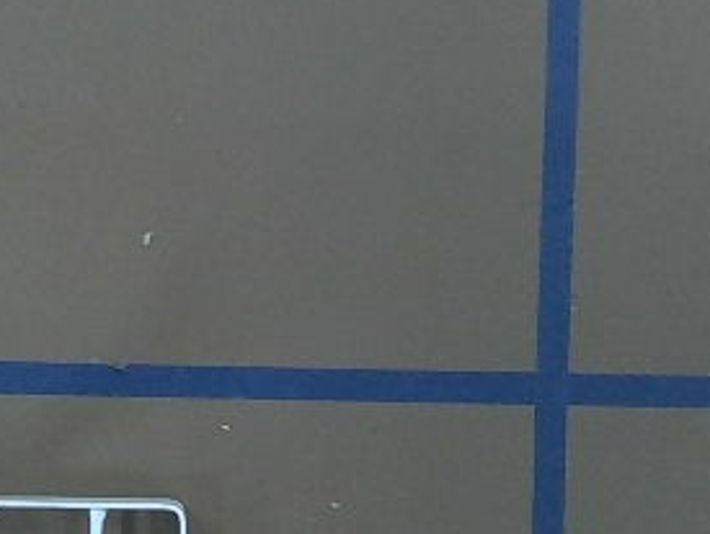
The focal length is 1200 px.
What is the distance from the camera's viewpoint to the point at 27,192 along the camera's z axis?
36.2cm

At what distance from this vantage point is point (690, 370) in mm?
384

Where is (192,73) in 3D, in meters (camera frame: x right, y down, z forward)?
(-0.050, -0.059, 0.371)

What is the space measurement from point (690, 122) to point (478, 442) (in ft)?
0.39

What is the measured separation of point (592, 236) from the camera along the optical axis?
38.3 centimetres

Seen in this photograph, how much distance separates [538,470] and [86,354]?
5.69 inches

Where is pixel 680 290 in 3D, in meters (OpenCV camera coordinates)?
(0.100, 0.008, 0.386)

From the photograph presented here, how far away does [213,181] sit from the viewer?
1.212ft

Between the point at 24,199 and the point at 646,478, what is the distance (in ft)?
0.69

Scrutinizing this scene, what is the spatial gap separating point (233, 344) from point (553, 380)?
0.328ft

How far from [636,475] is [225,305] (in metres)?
0.14

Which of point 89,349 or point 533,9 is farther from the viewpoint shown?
point 533,9

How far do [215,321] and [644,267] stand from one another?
13.4 cm

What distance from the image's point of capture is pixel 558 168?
1.259 feet

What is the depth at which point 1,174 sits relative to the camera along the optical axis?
1.185 ft

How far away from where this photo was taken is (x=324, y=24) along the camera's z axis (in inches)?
14.87

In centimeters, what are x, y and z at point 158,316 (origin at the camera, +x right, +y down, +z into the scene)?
(-6.0, 1.5, 36.4)

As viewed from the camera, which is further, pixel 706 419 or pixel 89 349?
pixel 706 419

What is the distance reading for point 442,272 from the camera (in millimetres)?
377

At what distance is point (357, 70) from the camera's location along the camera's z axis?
1.240ft
